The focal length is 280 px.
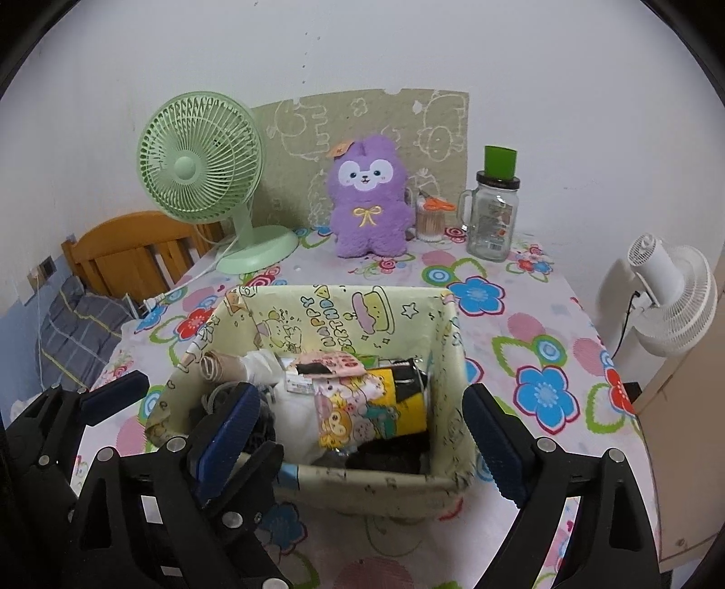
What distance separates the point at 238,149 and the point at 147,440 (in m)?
0.38

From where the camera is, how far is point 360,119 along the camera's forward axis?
0.43 metres

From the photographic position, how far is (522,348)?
27.9cm

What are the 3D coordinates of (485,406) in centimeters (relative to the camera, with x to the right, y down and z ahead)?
(4.5, 3.5, 9.1)

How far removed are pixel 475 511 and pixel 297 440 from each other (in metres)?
0.15

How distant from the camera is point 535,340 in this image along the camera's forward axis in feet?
0.94

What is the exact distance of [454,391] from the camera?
146mm

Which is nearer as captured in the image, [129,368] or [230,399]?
[230,399]

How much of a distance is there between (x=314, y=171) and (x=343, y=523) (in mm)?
559

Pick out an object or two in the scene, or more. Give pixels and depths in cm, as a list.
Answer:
- purple plush (369, 199): 41.4 cm
- box (345, 483): 10.8 cm

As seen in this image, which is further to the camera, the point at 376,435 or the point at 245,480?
the point at 376,435

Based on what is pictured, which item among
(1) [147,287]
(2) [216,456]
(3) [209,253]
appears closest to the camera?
(2) [216,456]

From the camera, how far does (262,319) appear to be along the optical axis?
0.25 m

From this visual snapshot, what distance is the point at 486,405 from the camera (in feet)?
0.30

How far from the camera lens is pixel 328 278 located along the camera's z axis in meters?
0.42

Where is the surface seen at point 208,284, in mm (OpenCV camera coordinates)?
(-268, -45, 440)

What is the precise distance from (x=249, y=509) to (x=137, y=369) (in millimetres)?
354

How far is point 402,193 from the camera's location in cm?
43.3
